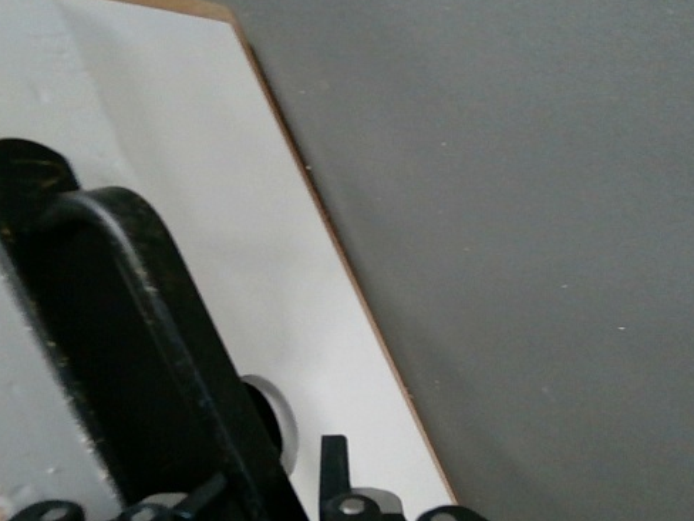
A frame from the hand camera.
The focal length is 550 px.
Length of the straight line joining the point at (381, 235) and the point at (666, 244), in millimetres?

120 mm

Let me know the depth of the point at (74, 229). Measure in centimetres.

14 cm

